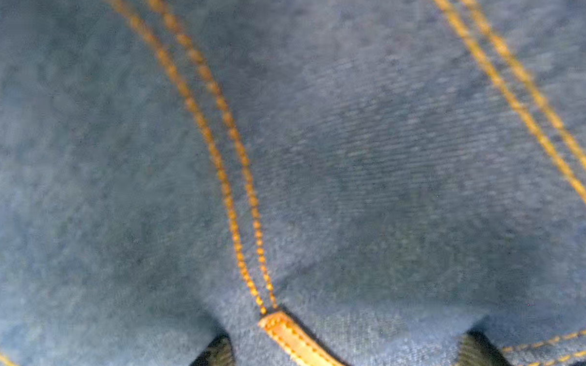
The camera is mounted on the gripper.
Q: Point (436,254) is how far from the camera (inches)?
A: 3.2 in.
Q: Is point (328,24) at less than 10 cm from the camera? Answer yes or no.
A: Yes.
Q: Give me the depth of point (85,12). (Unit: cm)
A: 6.7 cm.
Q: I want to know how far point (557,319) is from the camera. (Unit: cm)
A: 8.5 cm.
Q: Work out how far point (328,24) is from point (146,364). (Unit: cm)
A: 11.0 cm.
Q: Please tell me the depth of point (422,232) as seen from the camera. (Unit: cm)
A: 8.1 cm.
